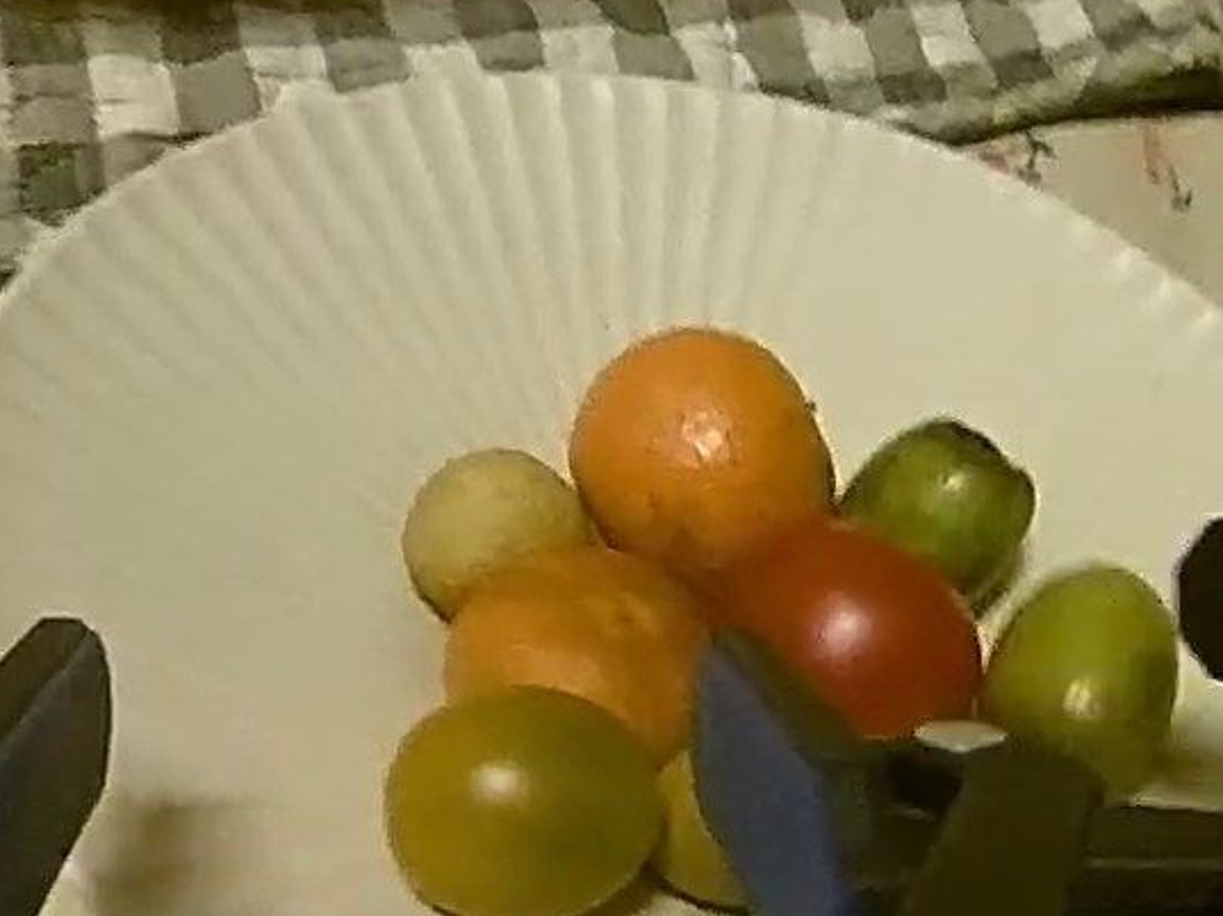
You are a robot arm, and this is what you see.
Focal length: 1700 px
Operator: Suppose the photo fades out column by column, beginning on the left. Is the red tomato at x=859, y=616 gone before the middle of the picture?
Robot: No
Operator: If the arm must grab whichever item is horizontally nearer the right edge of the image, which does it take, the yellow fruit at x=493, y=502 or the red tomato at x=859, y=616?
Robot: The red tomato
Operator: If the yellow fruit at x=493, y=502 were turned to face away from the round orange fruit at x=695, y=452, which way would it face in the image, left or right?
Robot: Left
